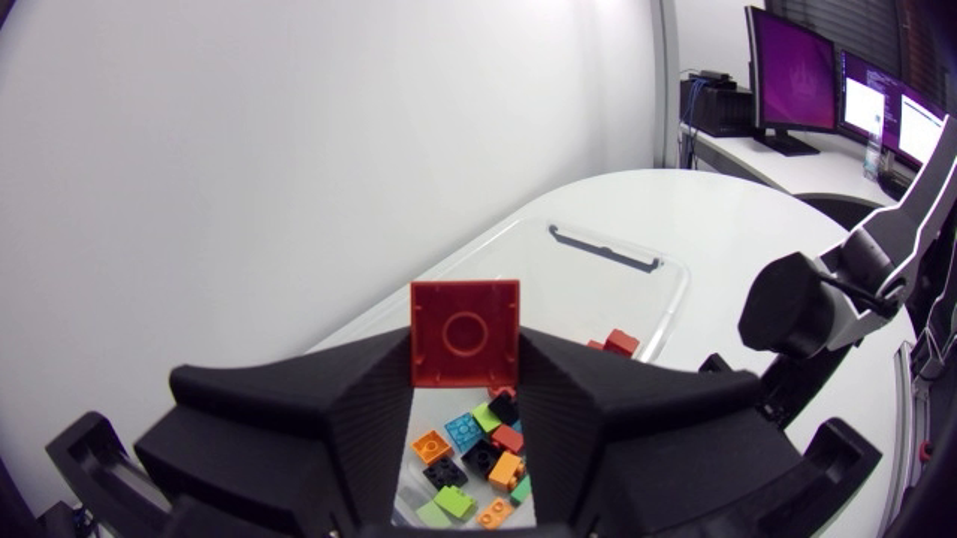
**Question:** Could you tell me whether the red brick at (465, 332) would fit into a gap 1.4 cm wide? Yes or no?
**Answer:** No

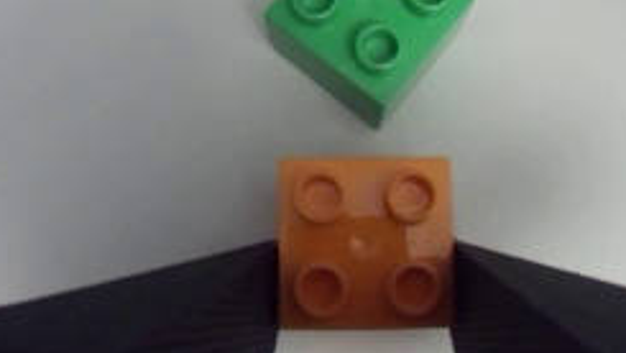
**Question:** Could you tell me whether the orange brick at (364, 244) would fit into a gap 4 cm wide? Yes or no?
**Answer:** Yes

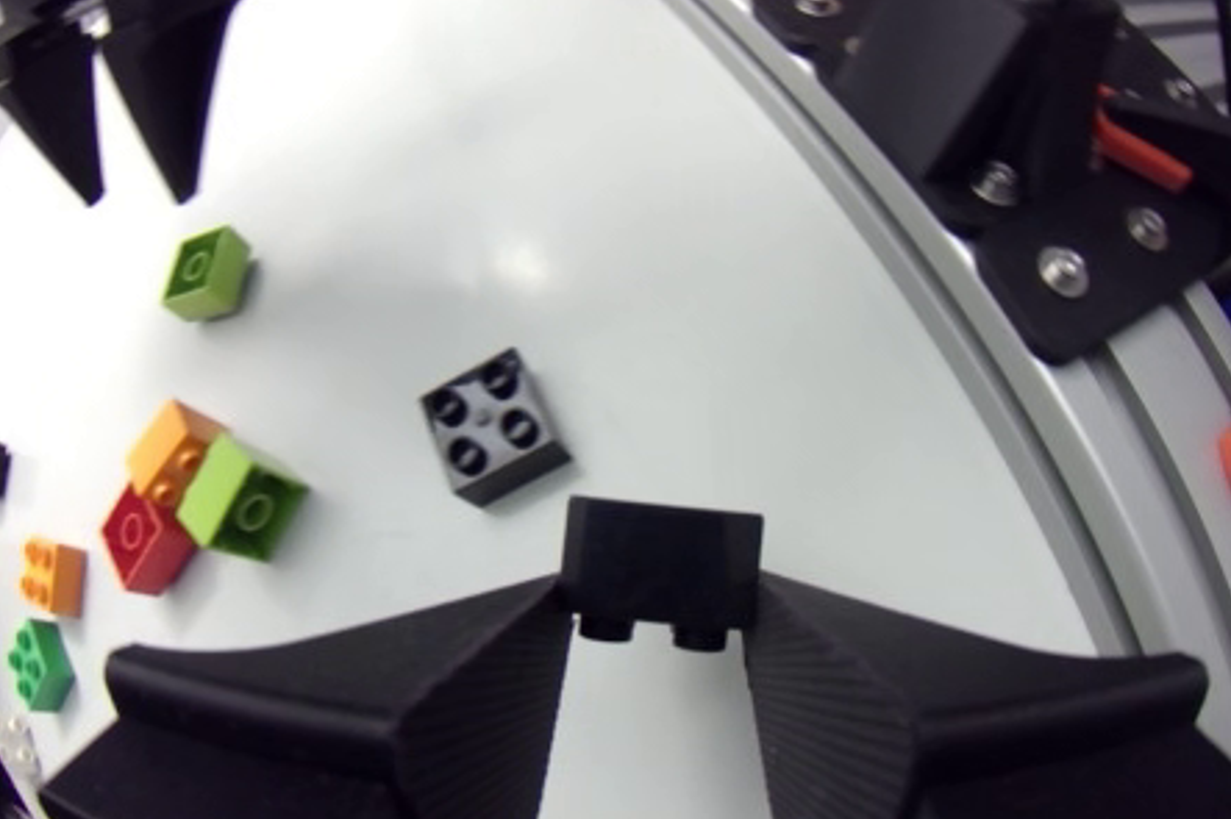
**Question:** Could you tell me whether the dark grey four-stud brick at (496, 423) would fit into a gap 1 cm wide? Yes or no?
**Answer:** No

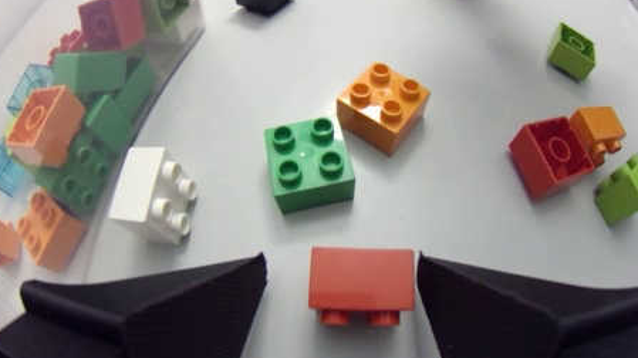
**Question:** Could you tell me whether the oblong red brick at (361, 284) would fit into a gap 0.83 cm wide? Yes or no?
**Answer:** No

